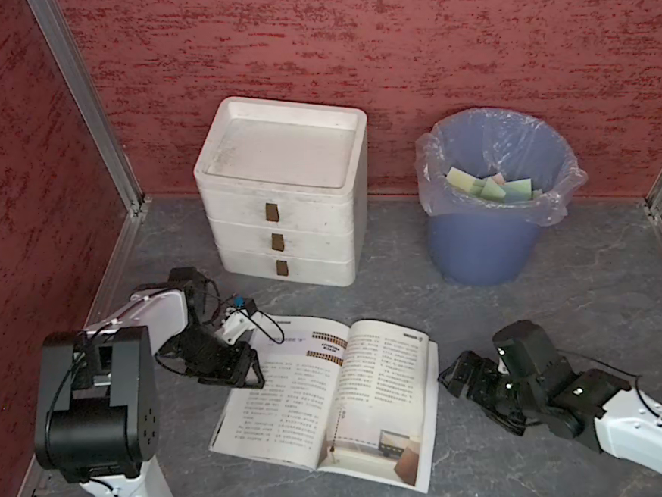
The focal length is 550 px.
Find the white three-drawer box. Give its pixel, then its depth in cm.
(283, 187), 90.7 cm
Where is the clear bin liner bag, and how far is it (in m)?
(473, 142), 1.006 m
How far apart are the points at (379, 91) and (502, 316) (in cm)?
49.0
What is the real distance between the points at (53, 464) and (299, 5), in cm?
75.8
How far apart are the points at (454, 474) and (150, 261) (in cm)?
72.4
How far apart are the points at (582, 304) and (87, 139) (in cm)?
102.9
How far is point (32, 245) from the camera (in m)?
0.906
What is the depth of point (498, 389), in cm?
74.6
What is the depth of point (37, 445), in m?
0.489
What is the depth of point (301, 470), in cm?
85.3
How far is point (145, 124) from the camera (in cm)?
111.4
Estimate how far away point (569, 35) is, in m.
0.965
